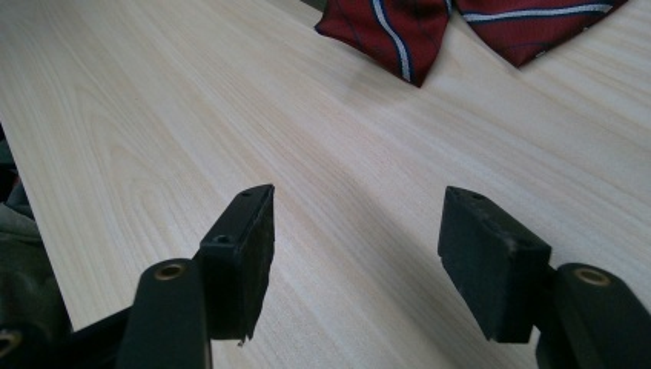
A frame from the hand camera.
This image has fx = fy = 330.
Give me the range from the camera to the point at x=349, y=105. (in mm) 180 millimeters
Can you tell how far the point at x=527, y=196 is from the camera (mm)? 137 millimeters
Between the point at x=641, y=159 and the point at x=386, y=212, what's the distance (mm)? 101 millimeters
Please tell me the depth of the point at x=641, y=159 as seen from the camera. (in mm) 130 millimeters
